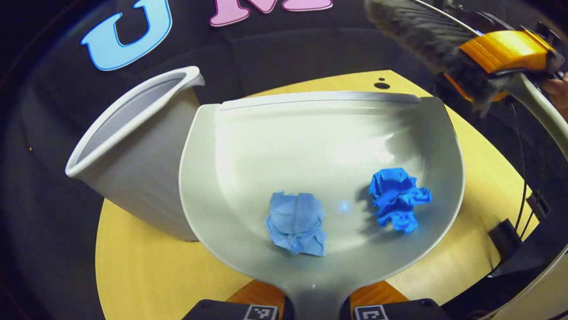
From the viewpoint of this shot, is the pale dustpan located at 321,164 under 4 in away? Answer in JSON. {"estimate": false}
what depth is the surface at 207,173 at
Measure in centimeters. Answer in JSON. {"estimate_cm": 14.6}
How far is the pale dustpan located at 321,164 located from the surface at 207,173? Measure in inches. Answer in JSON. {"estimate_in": 3.3}
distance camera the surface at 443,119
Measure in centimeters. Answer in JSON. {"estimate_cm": 12.0}
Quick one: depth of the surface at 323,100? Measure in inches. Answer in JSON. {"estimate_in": 5.9}
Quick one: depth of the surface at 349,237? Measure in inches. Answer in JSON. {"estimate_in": 4.9}
